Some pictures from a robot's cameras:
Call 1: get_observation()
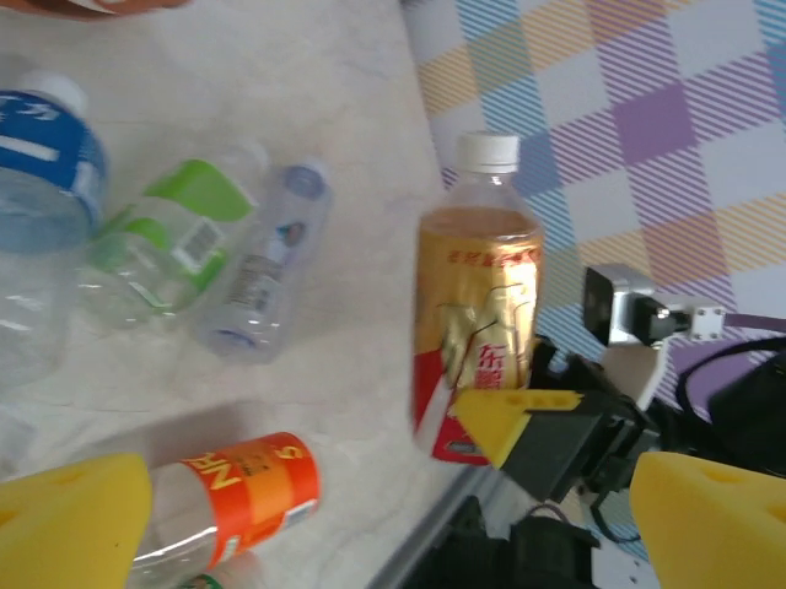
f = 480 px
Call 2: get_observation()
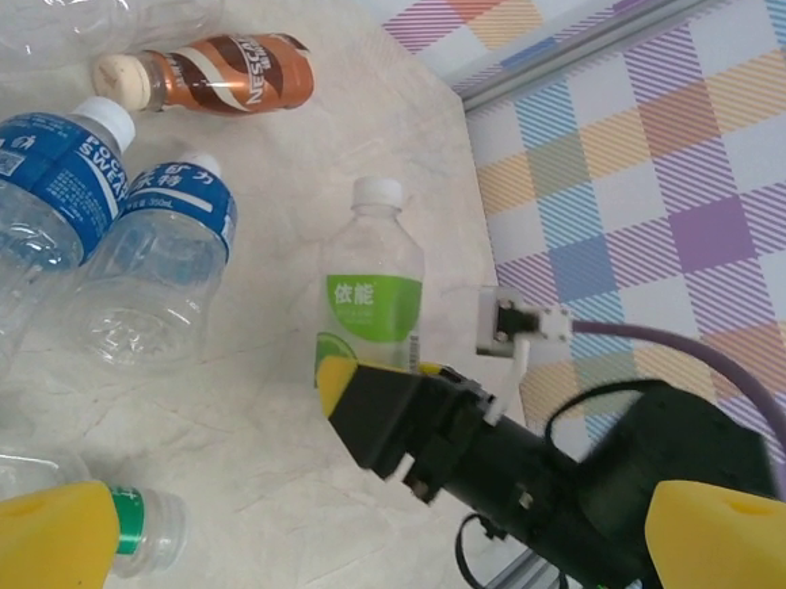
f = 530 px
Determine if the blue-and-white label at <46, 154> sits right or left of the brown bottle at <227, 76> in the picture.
Left.

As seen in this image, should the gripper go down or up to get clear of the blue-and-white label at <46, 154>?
Down.

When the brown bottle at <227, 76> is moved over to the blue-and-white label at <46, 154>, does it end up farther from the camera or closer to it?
Closer.

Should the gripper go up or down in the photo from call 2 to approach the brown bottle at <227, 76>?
Up.

